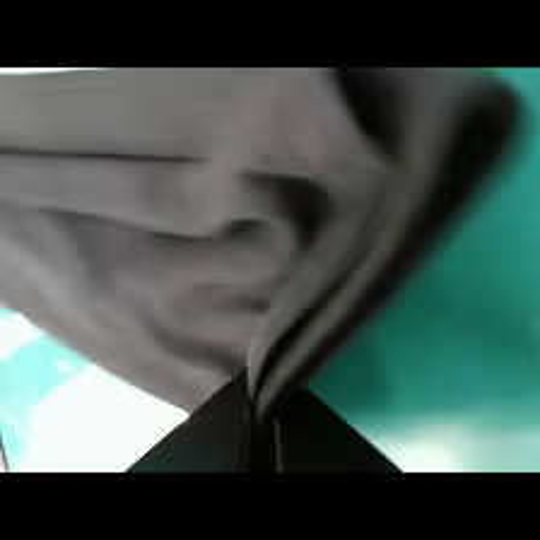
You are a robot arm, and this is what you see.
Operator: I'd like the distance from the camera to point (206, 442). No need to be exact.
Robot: Approx. 11 centimetres
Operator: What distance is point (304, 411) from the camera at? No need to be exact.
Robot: Approx. 13 centimetres
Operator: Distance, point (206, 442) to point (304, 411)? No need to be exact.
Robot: Approx. 3 centimetres
